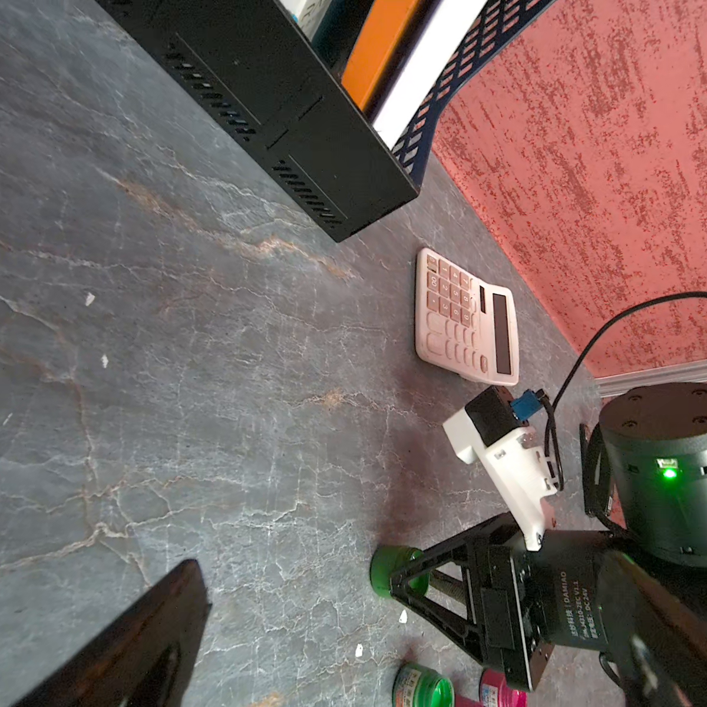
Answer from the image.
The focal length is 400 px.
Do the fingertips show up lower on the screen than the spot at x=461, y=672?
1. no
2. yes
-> 1. no
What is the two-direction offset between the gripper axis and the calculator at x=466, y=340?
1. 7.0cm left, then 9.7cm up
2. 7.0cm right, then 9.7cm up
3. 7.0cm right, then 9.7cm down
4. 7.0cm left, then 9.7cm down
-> 3. 7.0cm right, then 9.7cm down
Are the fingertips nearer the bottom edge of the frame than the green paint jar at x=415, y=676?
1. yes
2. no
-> 2. no
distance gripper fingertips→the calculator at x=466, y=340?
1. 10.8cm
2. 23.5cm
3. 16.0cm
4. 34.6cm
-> 4. 34.6cm
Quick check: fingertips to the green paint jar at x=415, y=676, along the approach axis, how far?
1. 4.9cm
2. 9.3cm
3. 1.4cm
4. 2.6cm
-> 2. 9.3cm
